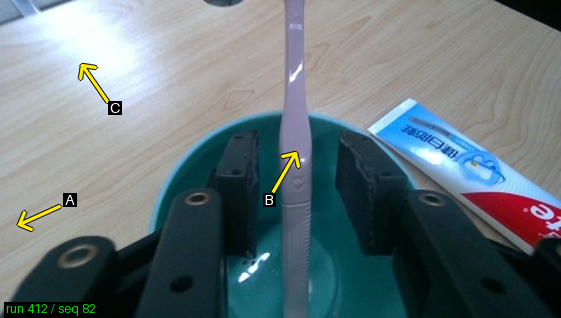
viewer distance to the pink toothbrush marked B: 92 mm
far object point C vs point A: point C
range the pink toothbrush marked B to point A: 193 mm
